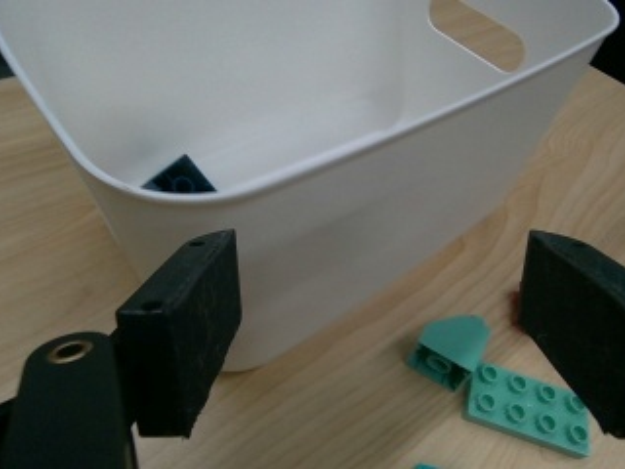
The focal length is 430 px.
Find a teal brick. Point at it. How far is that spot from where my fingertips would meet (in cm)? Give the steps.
Where the fingertips would meet: pixel (374, 263), depth ≈ 11.4 cm
Teal brick: pixel (532, 409), depth ≈ 22.3 cm
Forward = object depth − fingertip depth = 22.3 − 11.4 = 10.9 cm
Right of the fingertips ≈ 9.3 cm
Down from the fingertips ≈ 8.5 cm
Total distance = √(forward² + right² + down²) = √(10.9² + 9.3² + 8.5²) = 16.7 cm
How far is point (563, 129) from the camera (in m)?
0.40
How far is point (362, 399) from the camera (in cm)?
22.6
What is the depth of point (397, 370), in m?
0.24
